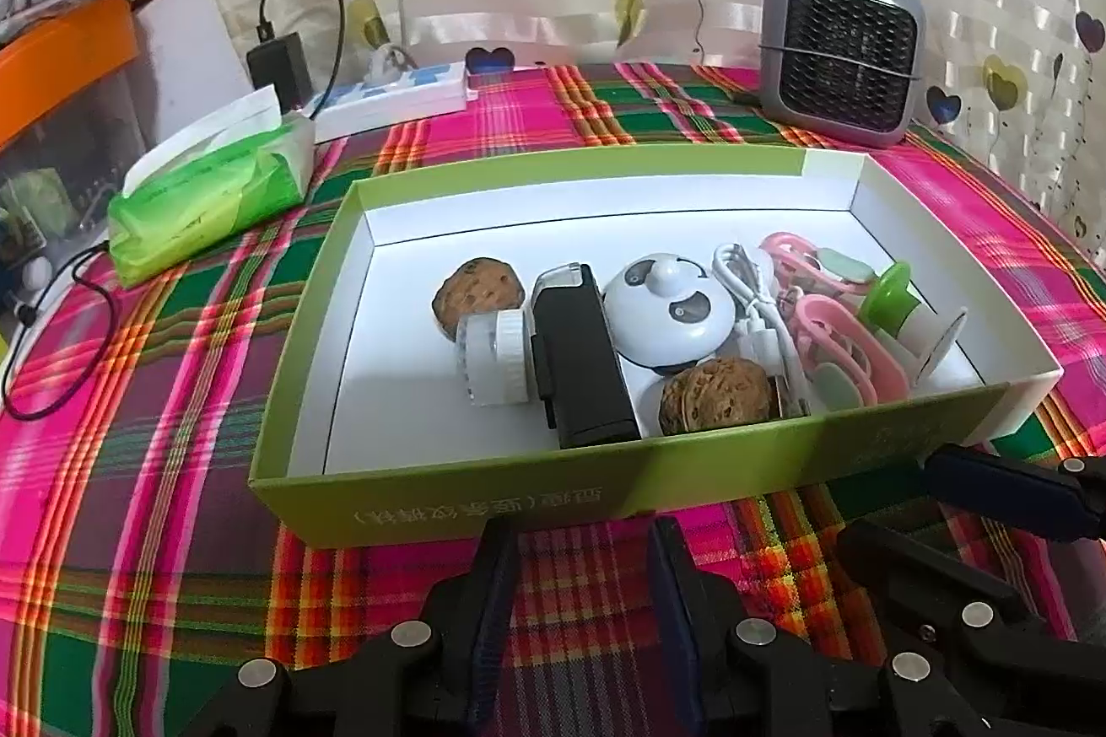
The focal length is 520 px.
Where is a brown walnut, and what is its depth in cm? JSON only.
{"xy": [718, 395], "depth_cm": 12.3}
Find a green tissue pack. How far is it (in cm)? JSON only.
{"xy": [210, 201], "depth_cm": 22.1}
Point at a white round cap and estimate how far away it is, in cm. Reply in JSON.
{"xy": [493, 357], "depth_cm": 13.7}
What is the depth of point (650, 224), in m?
0.216
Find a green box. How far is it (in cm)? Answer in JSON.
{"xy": [547, 496], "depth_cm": 11.8}
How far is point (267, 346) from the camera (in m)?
0.180
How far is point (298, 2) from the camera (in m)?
0.308
